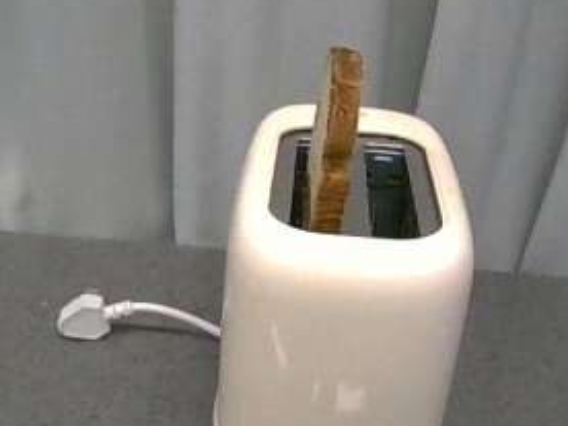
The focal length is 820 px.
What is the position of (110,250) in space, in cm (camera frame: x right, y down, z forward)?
(-15.2, 3.3, 71.8)

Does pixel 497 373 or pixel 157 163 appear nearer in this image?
pixel 497 373

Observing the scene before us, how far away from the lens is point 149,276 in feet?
2.221

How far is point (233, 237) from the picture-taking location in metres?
0.423

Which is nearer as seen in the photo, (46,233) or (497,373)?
(497,373)

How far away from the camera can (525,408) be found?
555 mm

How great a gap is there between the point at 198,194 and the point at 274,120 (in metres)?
0.187

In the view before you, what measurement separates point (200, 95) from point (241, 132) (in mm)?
44

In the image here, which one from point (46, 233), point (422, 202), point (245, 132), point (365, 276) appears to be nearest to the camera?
point (365, 276)

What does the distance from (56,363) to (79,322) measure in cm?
3.5

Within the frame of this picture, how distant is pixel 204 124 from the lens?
0.682 meters

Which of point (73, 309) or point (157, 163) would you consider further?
point (157, 163)

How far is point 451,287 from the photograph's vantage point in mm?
404

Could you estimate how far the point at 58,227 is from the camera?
741 millimetres

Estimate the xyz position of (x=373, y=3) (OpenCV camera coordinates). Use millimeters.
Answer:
(65, -151, 629)

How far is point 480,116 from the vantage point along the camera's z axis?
2.165 feet

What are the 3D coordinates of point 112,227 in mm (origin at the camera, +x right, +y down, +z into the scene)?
(-154, 14, 736)

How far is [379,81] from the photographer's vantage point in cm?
66.1

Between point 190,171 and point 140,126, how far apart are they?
0.179ft

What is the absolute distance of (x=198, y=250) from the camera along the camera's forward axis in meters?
0.727

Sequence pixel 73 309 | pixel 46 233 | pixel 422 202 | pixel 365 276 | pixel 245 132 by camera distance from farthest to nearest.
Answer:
pixel 46 233 → pixel 245 132 → pixel 73 309 → pixel 422 202 → pixel 365 276

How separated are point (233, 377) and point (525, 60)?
35.9 cm

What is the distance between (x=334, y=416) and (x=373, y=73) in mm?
318
